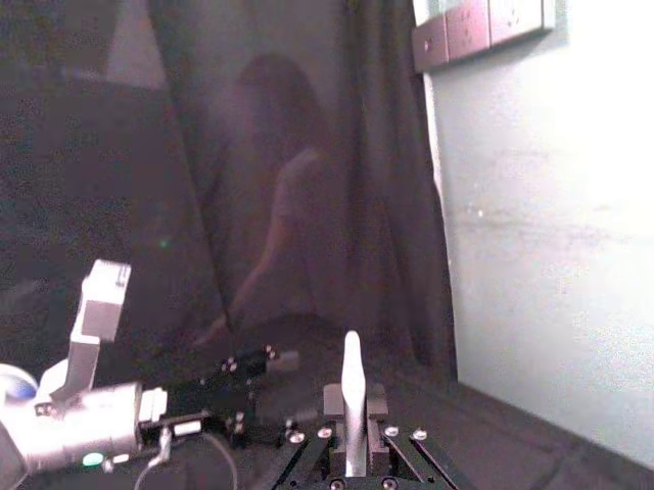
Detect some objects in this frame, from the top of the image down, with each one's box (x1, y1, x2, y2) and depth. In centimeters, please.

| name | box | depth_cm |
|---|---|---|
| black curtain | [149, 0, 456, 378] | 81.9 |
| black curtain | [0, 0, 223, 385] | 68.3 |

